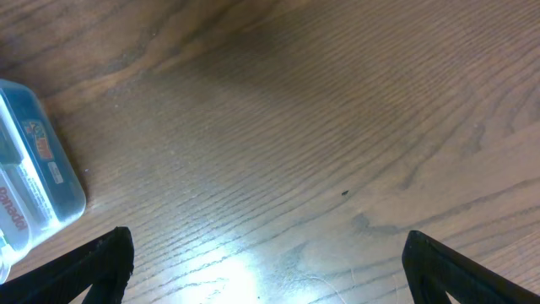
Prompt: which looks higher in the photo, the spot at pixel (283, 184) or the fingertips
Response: the spot at pixel (283, 184)

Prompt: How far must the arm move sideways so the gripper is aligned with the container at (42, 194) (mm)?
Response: left: 152mm

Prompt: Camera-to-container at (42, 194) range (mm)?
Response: 183mm

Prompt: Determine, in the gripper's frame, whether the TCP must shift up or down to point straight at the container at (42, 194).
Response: down

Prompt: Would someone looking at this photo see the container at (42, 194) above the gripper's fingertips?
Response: yes

